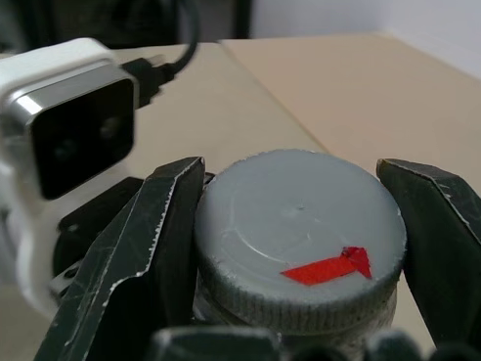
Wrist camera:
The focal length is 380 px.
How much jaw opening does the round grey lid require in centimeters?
4.1 centimetres
